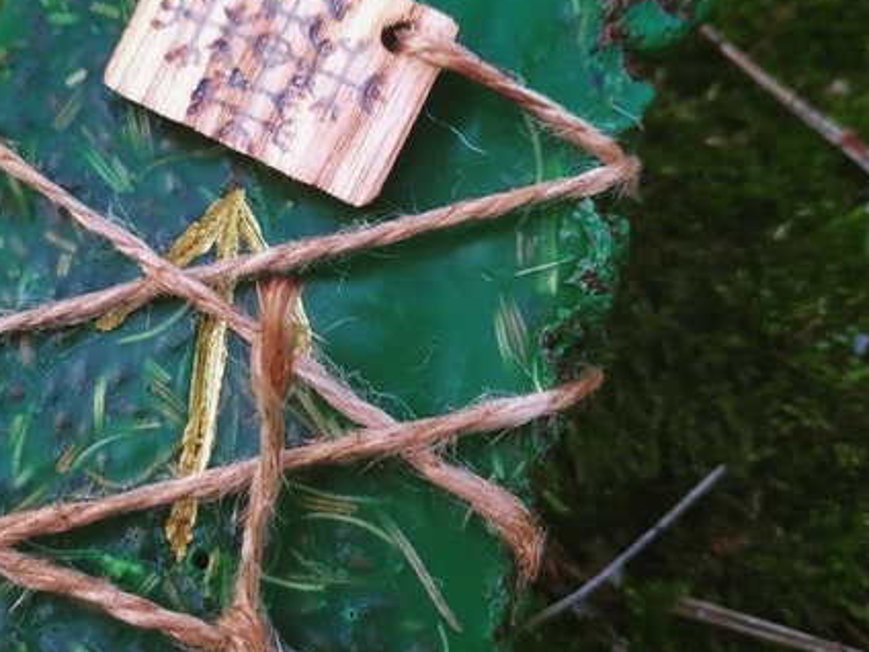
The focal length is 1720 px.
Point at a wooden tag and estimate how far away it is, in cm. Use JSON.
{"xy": [277, 58], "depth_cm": 21.0}
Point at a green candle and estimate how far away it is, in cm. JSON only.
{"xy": [185, 374], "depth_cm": 20.5}
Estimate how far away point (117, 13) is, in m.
0.218
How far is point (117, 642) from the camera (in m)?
0.201
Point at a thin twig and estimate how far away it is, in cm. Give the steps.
Position in the image: (632, 550)
Edges: (519, 628), (726, 470)
Apparent span = √((726 - 519)² + (628 - 470)²) = 260 px
True span ≈ 3.5 cm
Distance from the camera = focal length · true span / apparent span = 1720 · 3.5 / 260 = 23.2 cm
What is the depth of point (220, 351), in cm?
20.6
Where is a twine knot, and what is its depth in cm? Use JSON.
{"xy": [246, 644], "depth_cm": 19.3}
